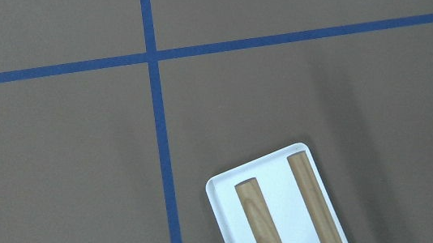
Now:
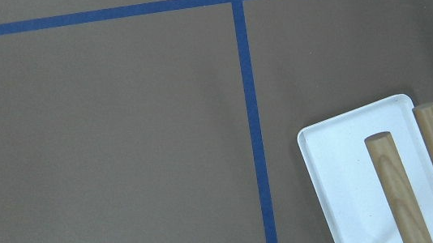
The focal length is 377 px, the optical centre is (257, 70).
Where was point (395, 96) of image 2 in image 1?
[294, 145]
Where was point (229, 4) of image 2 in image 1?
[146, 64]
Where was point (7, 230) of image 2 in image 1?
out of view
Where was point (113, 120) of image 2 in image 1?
[30, 174]
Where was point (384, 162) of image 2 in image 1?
[249, 204]
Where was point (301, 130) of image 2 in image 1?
[210, 179]
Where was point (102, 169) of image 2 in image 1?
[16, 223]
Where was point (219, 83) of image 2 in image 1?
[134, 137]
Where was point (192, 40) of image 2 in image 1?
[110, 97]
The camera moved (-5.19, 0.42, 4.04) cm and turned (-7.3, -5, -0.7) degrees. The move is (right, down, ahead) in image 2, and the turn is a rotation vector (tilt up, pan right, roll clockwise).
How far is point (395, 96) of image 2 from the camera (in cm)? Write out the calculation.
Same point in image 1: (294, 145)
Lens distortion: small
Without the rotation = (294, 145) rotated by (7.3, 5, 0.7) degrees = (326, 97)
Shift in x = 326 - 395 = -69 px
Pixels from centre = 326 - 257 = 69 px
Depth = (focal length * move right - pixels from centre * move ahead) / shift = (377 * (-5.19) - 69 * 4.04) / (-69) = (-1956.63 - 278.76) / (-69) = -2235.39 / (-69) = 32.4 cm
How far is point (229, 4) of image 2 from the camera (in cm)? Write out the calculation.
Same point in image 1: (146, 64)
Lens distortion: small
Without the rotation = (146, 64) rotated by (7.3, 5, 0.7) degrees = (180, 15)
Shift in x = 180 - 229 = -49 px
Pixels from centre = 180 - 257 = -77 px
Depth = (focal length * move right - pixels from centre * move ahead) / shift = (377 * (-5.19) - (-77) * 4.04) / (-49) = (-1956.63 - (-311.08)) / (-49) = -1645.55 / (-49) = 33.6 cm
